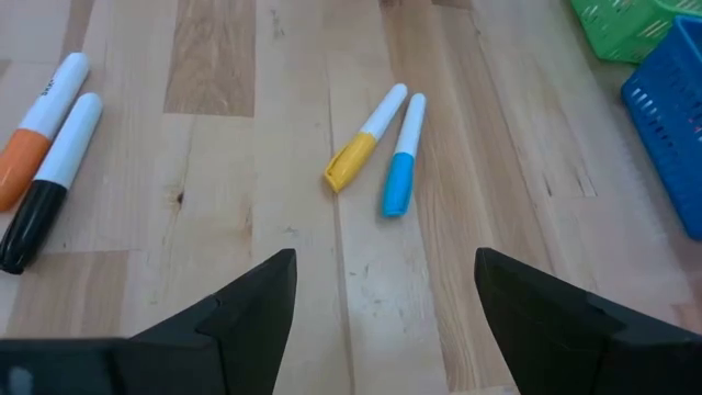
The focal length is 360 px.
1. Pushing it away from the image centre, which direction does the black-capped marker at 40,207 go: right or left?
left
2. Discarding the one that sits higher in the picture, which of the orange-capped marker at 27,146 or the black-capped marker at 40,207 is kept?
the black-capped marker
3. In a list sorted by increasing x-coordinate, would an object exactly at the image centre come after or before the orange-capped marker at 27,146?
after
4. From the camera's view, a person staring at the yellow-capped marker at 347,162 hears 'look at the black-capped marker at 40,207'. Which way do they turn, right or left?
left
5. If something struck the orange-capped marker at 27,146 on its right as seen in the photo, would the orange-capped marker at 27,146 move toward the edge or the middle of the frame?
the edge
